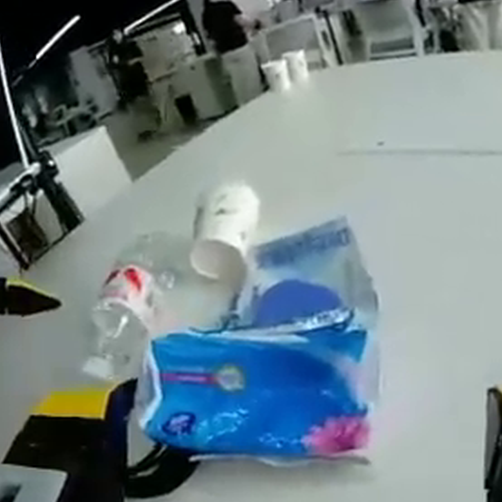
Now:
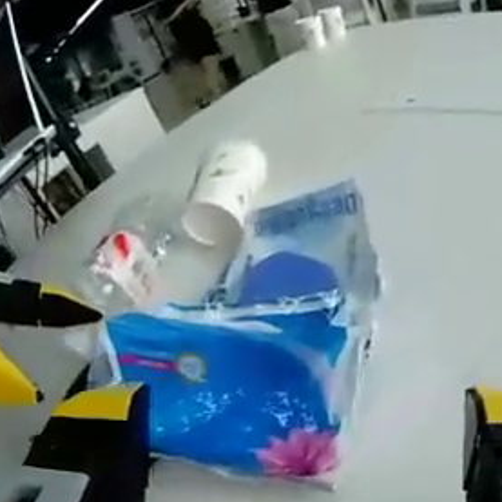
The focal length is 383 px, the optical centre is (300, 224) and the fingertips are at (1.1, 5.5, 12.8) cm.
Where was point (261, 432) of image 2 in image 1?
[303, 424]
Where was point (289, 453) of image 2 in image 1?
[328, 436]
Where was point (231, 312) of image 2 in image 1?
[251, 332]
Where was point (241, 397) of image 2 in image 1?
[280, 398]
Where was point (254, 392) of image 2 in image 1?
[290, 392]
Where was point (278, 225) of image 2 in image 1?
[279, 258]
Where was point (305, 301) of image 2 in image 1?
[320, 318]
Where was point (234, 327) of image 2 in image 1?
[268, 340]
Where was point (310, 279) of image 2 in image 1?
[316, 302]
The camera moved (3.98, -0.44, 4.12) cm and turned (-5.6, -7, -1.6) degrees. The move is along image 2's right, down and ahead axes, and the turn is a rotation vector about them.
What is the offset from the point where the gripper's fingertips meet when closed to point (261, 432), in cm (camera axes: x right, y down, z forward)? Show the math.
Match in image 1: (303, 424)
Lens distortion: significant, but it mostly cancels in the depth
Corrected for the turn = (303, 424) rotated by (5.6, 7, 1.6) degrees = (344, 380)
Disparity in x = 344 - 261 = 83 px
Pixels from centre = 344 - 300 = 44 px
Depth = (focal length * move right - pixels from centre * move ahead) / disparity = (383 * 3.98 - 44 * 4.12) / 83 = (1524.34 - 181.28) / 83 = 1343.06 / 83 = 16.2 cm
Right of the camera ≈ -1.8 cm
Down from the camera ≈ 9.9 cm
From the fingertips = (right, down, depth) - fingertips = (-1.8, 9.9, 16.2) - (1.1, 5.5, 12.8) = (-2.9, 4.4, 3.4) cm
Would the fingertips close on that exact spot? no
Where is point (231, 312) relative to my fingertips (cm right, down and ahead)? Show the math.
Match in image 1: (251, 332)
Lens distortion: small
Corrected for the turn = (251, 332) rotated by (5.6, 7, 1.6) degrees = (296, 291)
Disparity in x = 296 - 231 = 65 px
Pixels from centre = 296 - 300 = -4 px
Depth = (focal length * move right - pixels from centre * move ahead) / disparity = (383 * 3.98 - (-4) * 4.12) / 65 = (1524.34 - (-16.48)) / 65 = 1540.82 / 65 = 23.7 cm
Right of the camera ≈ -4.5 cm
Down from the camera ≈ 5.7 cm
From the fingertips = (right, down, depth) - fingertips = (-4.5, 5.7, 23.7) - (1.1, 5.5, 12.8) = (-5.6, 0.2, 10.9) cm
Would the fingertips close on that exact spot? no
